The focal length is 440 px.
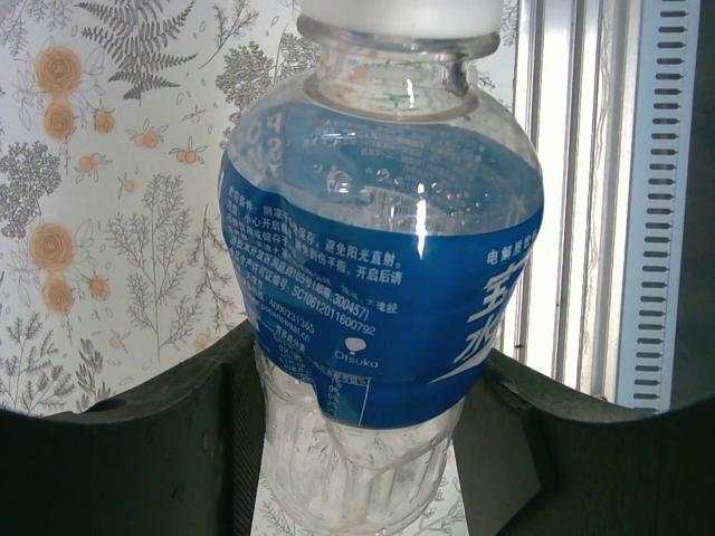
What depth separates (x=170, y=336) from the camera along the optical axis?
0.367m

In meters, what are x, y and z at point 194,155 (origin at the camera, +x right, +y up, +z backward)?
(-0.129, 0.092, -0.356)

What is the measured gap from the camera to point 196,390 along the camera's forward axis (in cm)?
8.5

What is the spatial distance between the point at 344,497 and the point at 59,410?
0.372m

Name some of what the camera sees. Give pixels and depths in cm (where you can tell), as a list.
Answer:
- blue bottle (380, 257): 6.3 cm
- cap (402, 17)

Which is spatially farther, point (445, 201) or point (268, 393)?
point (268, 393)

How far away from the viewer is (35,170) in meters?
0.369

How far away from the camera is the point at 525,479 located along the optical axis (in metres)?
0.067

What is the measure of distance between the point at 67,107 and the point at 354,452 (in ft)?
1.305

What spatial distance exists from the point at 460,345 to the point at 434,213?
1.03 inches

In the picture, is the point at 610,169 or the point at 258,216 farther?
the point at 610,169

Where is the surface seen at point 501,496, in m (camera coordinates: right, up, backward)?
(0.027, -0.042, -0.080)

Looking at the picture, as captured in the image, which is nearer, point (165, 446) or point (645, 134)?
point (165, 446)

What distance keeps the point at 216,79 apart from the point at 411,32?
0.328 m

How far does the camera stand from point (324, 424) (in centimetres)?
10.4

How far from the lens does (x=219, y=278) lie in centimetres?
36.0

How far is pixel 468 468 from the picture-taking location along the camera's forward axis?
0.349 ft

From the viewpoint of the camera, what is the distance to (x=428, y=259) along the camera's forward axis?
0.208ft
